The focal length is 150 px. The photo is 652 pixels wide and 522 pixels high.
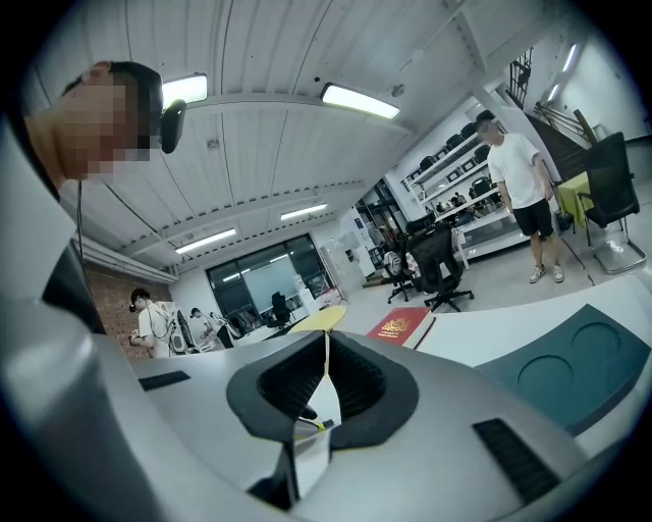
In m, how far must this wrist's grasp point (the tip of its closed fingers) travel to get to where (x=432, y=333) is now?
0.45

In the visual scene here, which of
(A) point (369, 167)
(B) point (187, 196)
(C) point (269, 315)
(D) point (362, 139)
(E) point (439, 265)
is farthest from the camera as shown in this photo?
(C) point (269, 315)

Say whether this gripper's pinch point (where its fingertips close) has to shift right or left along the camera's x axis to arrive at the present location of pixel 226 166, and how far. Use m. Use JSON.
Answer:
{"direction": "left", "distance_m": 1.385}

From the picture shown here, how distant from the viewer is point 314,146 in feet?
7.11

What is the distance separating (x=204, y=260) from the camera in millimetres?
3580

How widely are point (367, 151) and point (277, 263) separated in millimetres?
3727

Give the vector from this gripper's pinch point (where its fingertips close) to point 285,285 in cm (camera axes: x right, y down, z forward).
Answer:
(-121.5, 83.9, 429.3)

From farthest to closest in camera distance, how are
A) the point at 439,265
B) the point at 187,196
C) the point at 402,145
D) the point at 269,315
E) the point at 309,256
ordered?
the point at 309,256
the point at 269,315
the point at 402,145
the point at 187,196
the point at 439,265

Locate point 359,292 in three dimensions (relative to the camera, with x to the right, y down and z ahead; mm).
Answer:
(973, 1113, 4576)

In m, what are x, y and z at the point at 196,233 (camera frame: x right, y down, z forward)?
(-2.788, -0.462, 2.679)

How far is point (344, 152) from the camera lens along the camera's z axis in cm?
261.5

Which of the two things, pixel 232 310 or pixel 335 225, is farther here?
pixel 335 225

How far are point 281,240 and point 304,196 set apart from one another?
71.55 inches

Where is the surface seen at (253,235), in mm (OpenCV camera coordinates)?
(-2146, -600, 4187)

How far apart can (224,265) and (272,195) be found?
2.56 meters

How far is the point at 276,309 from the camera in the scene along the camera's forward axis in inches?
152.10

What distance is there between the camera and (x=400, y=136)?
2604 mm

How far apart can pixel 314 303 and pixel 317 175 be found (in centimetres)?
332.8

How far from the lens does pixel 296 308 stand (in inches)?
171.93

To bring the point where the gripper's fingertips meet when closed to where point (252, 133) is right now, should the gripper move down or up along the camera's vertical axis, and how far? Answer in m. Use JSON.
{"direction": "up", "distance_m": 1.536}

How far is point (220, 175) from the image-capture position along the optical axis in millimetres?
1811

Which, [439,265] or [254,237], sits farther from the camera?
[254,237]

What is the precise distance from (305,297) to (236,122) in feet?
13.30

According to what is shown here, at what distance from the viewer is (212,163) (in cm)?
154.9

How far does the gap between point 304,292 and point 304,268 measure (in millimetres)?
755

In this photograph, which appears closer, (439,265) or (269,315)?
(439,265)

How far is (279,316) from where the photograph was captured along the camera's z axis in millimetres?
3774
